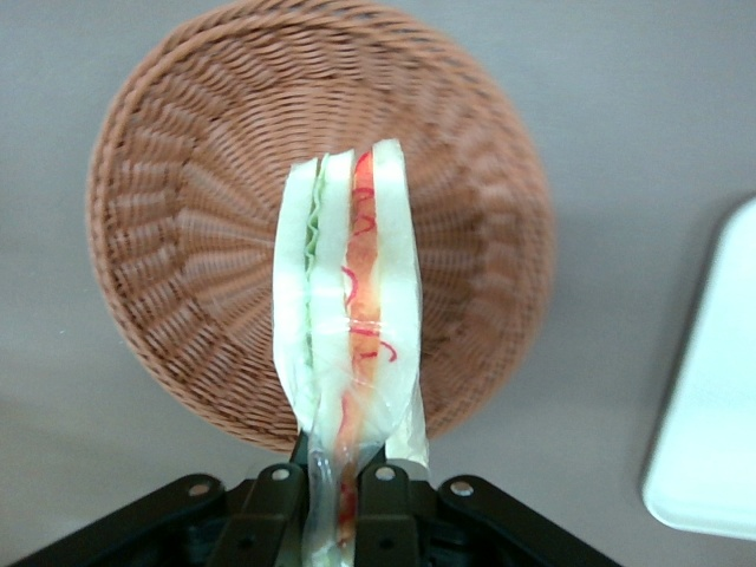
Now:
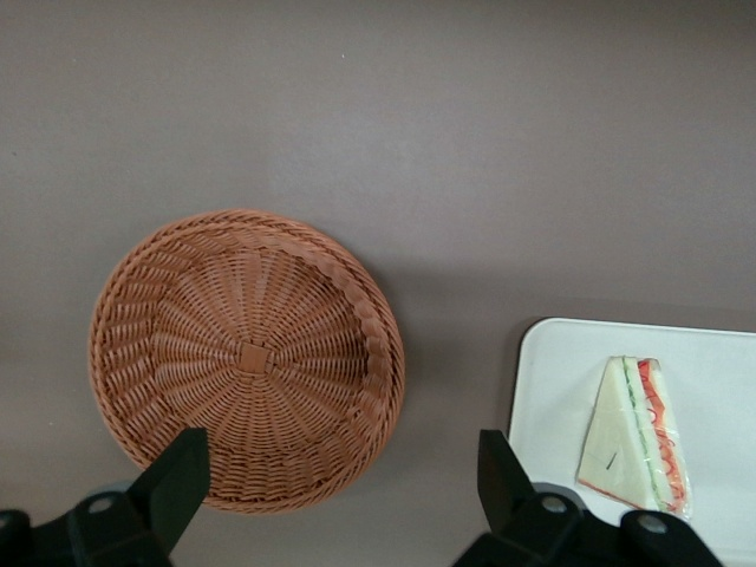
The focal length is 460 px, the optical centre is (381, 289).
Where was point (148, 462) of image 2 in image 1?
[177, 385]
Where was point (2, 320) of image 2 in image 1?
out of view
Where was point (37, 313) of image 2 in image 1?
[26, 184]
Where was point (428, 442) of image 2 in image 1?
[556, 373]
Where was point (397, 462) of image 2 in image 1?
[509, 398]
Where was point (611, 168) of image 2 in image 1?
out of view
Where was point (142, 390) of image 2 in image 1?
[166, 290]
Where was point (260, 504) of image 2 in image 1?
hidden
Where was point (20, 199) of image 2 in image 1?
out of view
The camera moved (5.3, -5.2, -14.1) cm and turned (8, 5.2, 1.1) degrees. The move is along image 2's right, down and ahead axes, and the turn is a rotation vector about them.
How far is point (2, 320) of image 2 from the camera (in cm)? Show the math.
Same point in image 1: out of view, so can't triangulate
Depth ≈ 47.2 cm
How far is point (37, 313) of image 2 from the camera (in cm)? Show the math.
Same point in image 1: (26, 184)
Lens distortion: small
Corrected for the turn = (26, 184) rotated by (-8, -5.2, -1.1) degrees = (-38, 252)
Shift in x = -38 - 37 = -75 px
Pixels from centre = -38 - 381 = -419 px
Depth = (focal length × move right - pixels from centre × move ahead) / shift = (460 × 5.3 - (-419) × (-14.1)) / (-75) = (2438 - 5907.9) / (-75) = -3469.9 / (-75) = 46.3 cm
